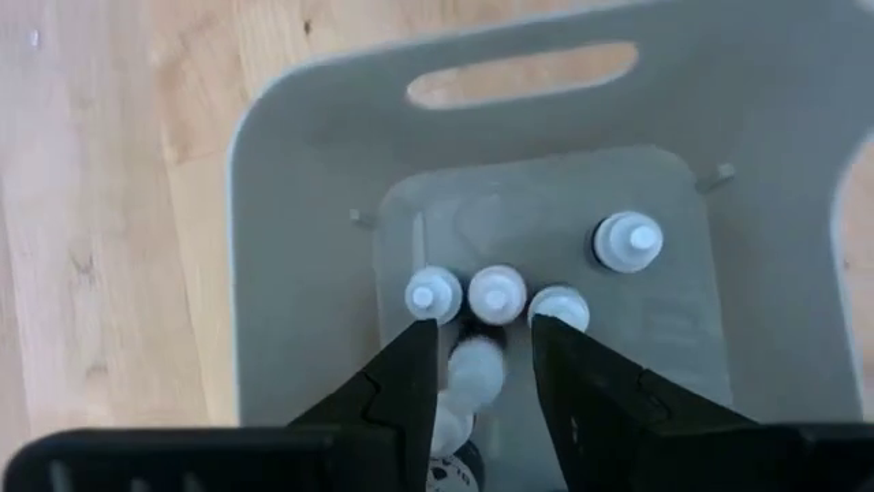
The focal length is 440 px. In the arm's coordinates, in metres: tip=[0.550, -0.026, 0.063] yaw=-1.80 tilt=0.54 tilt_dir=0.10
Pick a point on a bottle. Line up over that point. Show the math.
Bottle: pixel (477, 368)
Where the gripper would land: (491, 326)
Offset right in the image ≈ -0.004 m
Offset up in the image ≈ -0.012 m
Image right, in the arm's axes = (cos(yaw), sin(yaw)) = (cos(-1.80), sin(-1.80)) = (-0.227, -0.974)
Image up, in the arm's axes = (-sin(yaw), cos(yaw)) = (0.974, -0.227)
Move = offset right × image right + offset up × image up = -0.004 × (-0.227, -0.974) + (-0.012) × (0.974, -0.227) = (-0.011, 0.007) m
Target = tip + move = (0.550, -0.026) + (-0.011, 0.007) = (0.539, -0.019) m
Distance to move = √((-0.011)² + 0.007²) = 0.013 m
Already lined up (within 0.02 m)? 0.013 < 0.02, so yes
